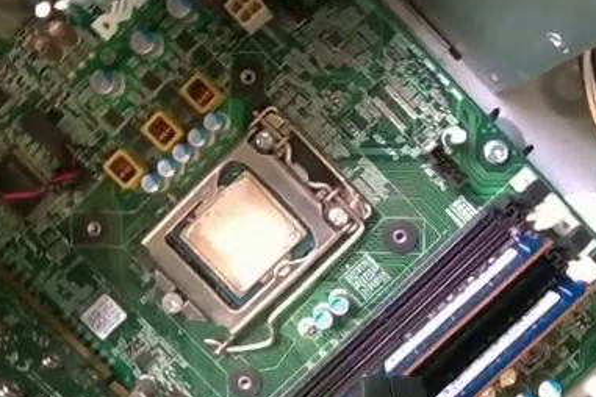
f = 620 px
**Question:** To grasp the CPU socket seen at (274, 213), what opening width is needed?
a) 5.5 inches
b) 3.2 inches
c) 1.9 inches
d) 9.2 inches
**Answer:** c)

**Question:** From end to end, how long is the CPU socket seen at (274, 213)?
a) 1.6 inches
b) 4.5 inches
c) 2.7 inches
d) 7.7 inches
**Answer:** c)

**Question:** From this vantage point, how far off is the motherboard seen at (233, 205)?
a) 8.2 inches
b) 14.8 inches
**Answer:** a)

